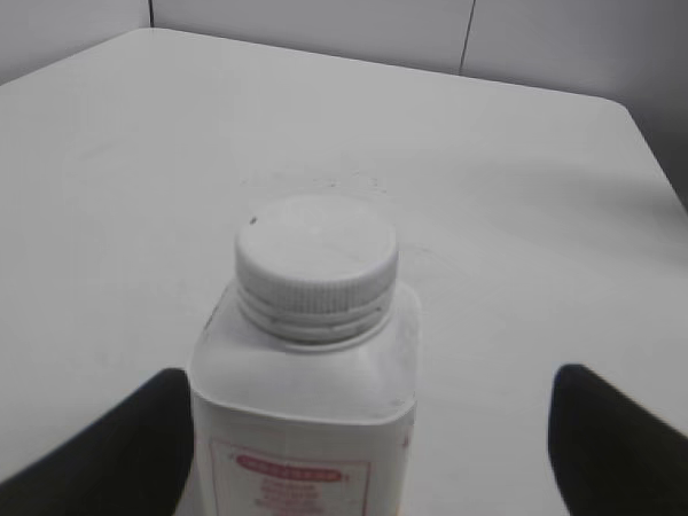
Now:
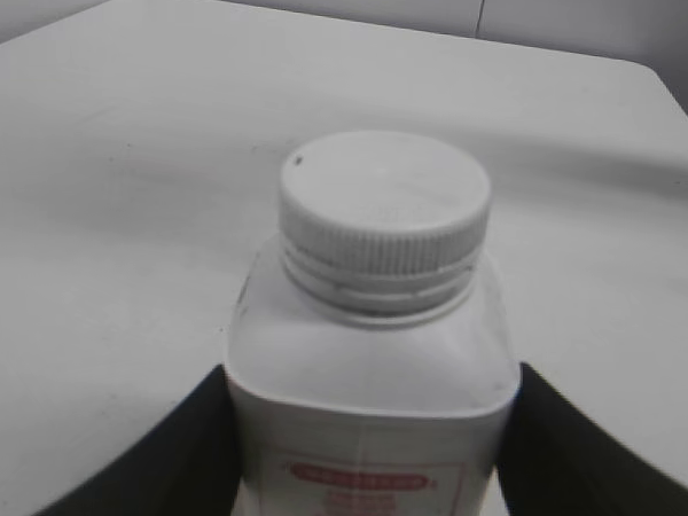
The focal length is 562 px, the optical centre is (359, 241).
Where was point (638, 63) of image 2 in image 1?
[611, 100]
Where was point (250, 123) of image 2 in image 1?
[238, 158]
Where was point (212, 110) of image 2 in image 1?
[204, 145]
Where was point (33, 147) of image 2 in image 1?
[36, 180]
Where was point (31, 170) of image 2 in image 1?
[33, 202]
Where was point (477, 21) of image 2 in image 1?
[460, 59]
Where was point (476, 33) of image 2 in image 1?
[459, 70]
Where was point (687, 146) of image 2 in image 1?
[649, 182]
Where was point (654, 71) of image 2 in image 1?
[625, 108]
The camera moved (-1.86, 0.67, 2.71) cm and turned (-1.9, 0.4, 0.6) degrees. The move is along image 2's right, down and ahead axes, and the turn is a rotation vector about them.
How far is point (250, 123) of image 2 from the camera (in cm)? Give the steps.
In image 1: (238, 158)
Lens distortion: small
With the camera's turn undone = (238, 158) rotated by (1.9, -0.4, -0.6) degrees = (232, 140)
Shift in x = 232 − 250 = -18 px
Pixels from centre = 232 − 359 = -127 px
Depth = (focal length × move right − pixels from centre × move ahead) ÷ shift = (562 × (-1.86) − (-127) × 2.71) ÷ (-18) = (-1045.32 − (-344.17)) ÷ (-18) = -701.15 ÷ (-18) = 39.0 cm
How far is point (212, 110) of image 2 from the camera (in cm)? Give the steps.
In image 1: (204, 145)
Lens distortion: small
With the camera's turn undone = (204, 145) rotated by (1.9, -0.4, -0.6) degrees = (198, 127)
Shift in y = 127 − 110 = 17 px
Pixels from centre = 127 − 241 = -114 px
Depth = (focal length × move down − pixels from centre × move ahead) ÷ shift = (562 × 0.67 − (-114) × 2.71) ÷ 17 = (376.54 − (-308.94)) ÷ 17 = 685.48 ÷ 17 = 40.3 cm
